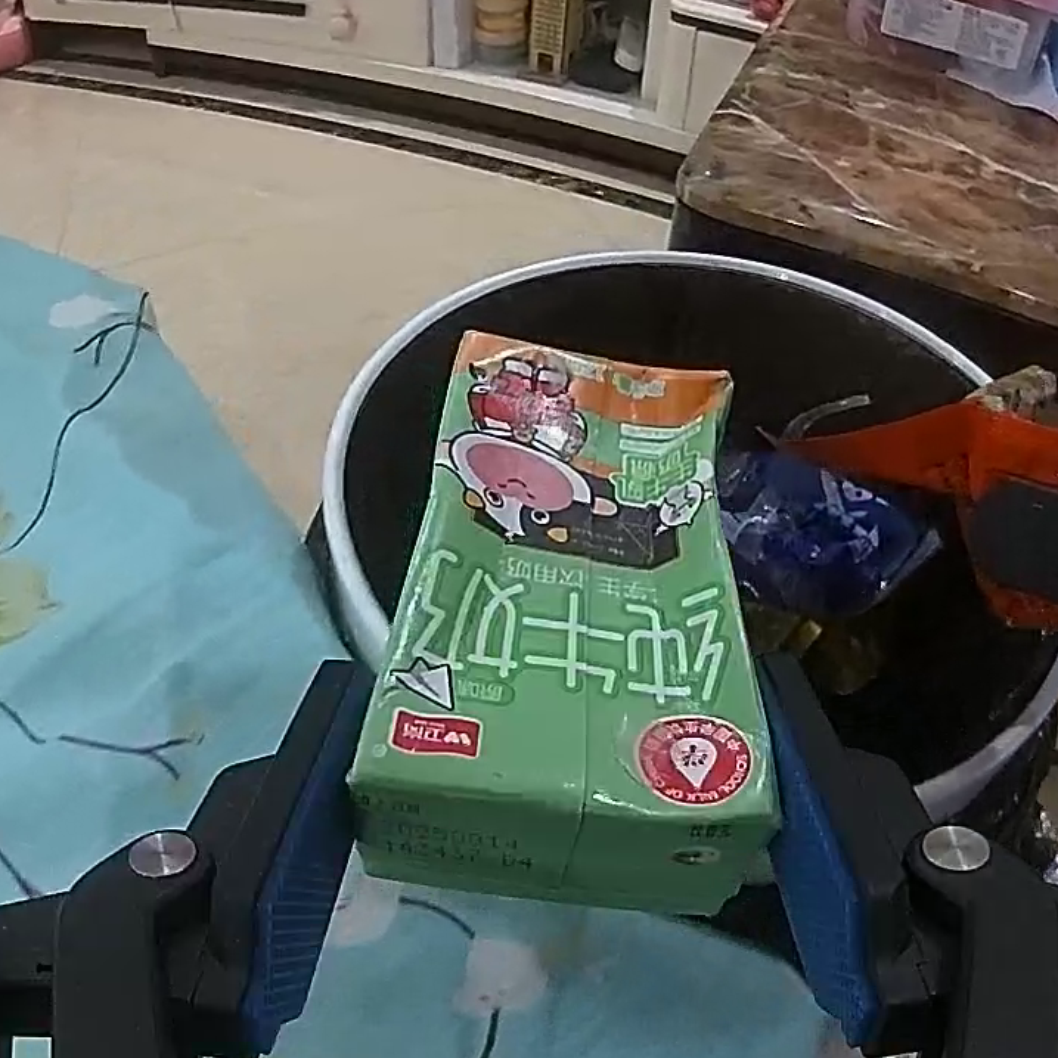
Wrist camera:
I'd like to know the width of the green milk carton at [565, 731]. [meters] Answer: The true width of the green milk carton at [565, 731] is 0.043 m.
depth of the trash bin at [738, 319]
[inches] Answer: The trash bin at [738, 319] sits 12.4 in from the camera.
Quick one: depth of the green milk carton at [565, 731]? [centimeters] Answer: From the lens, the green milk carton at [565, 731] is about 10.0 cm away.
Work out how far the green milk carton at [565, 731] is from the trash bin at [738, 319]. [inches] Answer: The trash bin at [738, 319] lies at a distance from the green milk carton at [565, 731] of about 9.3 in.
